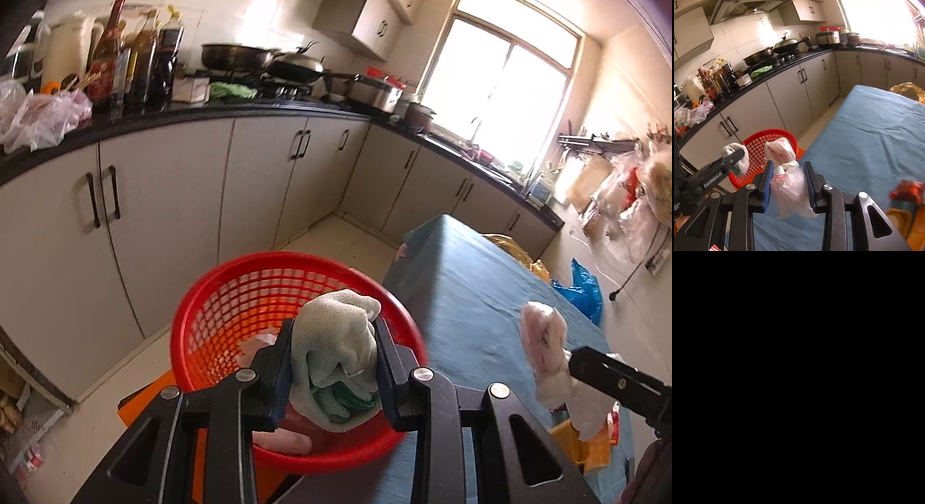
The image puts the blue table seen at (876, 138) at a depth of 245 mm.
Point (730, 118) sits 667 mm from the camera.
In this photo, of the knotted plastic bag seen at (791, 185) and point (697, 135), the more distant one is point (697, 135).
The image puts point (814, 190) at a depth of 73 mm.
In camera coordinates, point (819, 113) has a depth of 1454 mm.
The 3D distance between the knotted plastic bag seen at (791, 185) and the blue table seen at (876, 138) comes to 252 mm.
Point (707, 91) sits 613 mm from the camera.
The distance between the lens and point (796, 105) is 1108 mm.
